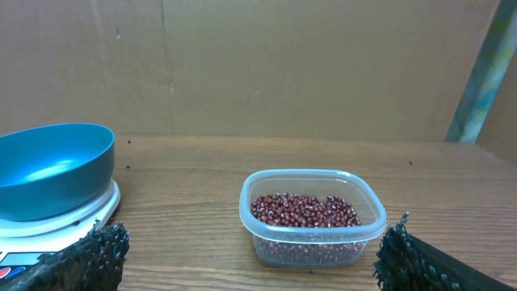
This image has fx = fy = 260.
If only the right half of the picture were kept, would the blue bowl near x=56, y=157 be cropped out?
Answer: yes
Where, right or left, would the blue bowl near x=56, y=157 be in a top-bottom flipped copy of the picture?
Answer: left
